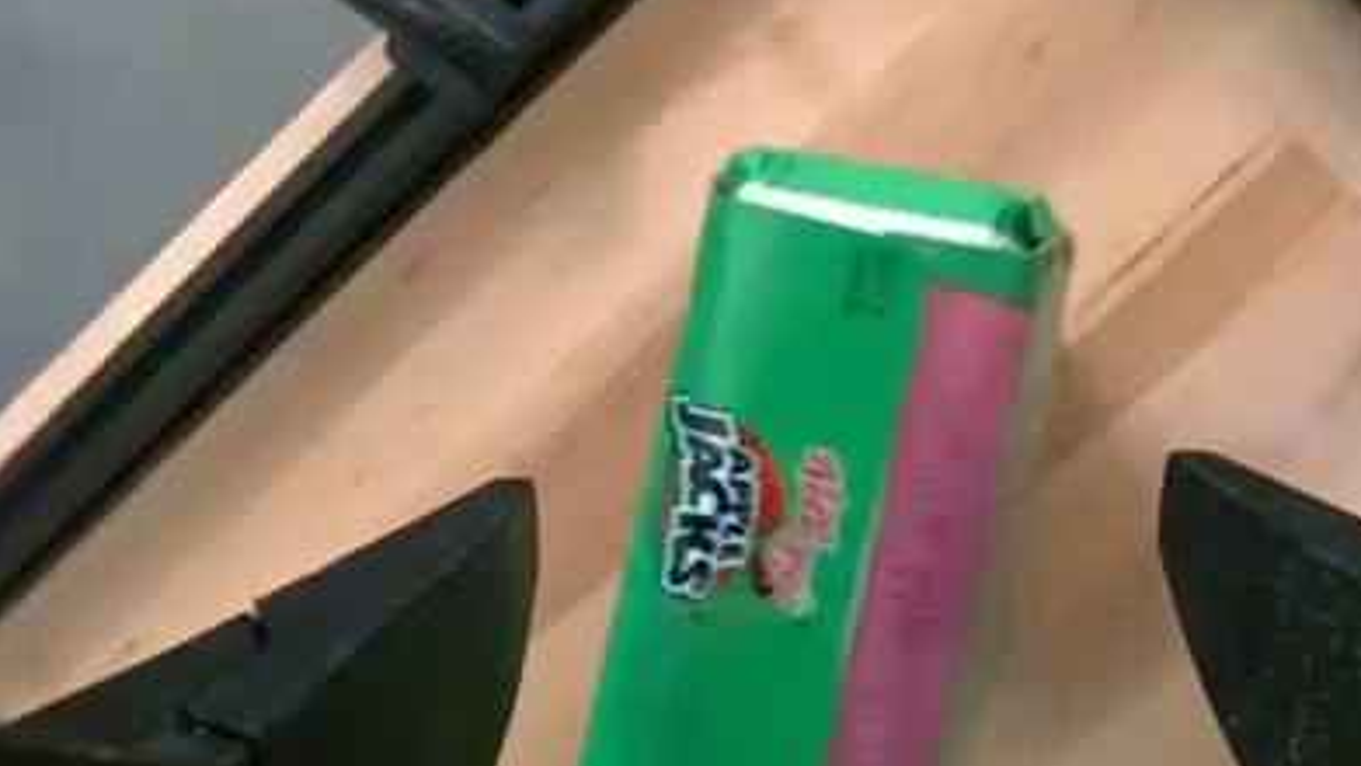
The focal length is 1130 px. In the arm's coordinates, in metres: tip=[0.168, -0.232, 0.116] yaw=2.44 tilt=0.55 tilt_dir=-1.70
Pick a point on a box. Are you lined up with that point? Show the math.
Box: at (844, 534)
Where the gripper would land: (888, 486)
Error right in the image ~ -0.005 m
Error up in the image ~ -0.005 m
Image right, in the arm's axes = (cos(yaw), sin(yaw)) = (cos(2.44), sin(2.44)) = (-0.764, 0.645)
Image up, in the arm's axes = (-sin(yaw), cos(yaw)) = (-0.645, -0.764)
Move = error right * image right + error up * image up = -0.005 * (-0.764, 0.645) + (-0.005) * (-0.645, -0.764) = (0.007, 0.001) m
Goal = tip + move = (0.168, -0.232) + (0.007, 0.001) = (0.175, -0.231) m
Distance to move = sqrt(0.007**2 + 0.001**2) = 0.007 m
Lined up (within 0.02 m)? 0.007 < 0.02, so yes
